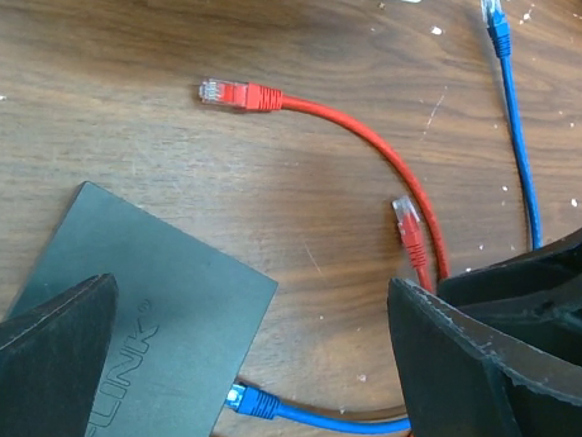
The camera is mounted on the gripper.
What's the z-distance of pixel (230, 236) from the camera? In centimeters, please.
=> Its depth is about 25.2 cm.
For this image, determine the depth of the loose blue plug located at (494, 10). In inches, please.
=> Depth: 12.7 in.
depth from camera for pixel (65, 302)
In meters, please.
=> It's about 0.117 m away.
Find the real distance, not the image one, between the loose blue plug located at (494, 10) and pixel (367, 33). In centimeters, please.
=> I get 9.5 cm.
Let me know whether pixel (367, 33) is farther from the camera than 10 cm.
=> yes
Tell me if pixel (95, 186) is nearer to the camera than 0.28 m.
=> yes
